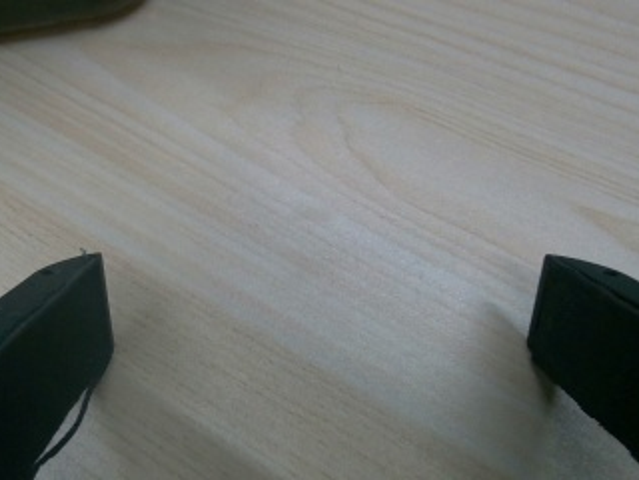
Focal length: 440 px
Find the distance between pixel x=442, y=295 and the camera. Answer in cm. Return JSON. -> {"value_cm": 10.5}
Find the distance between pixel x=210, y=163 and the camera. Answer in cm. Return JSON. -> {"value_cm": 11.8}
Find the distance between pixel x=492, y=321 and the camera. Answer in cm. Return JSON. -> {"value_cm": 10.3}
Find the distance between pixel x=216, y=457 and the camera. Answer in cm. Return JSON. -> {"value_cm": 8.5}
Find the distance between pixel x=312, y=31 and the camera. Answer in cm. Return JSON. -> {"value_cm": 14.5}
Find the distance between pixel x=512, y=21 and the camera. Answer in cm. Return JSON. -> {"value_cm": 15.3}
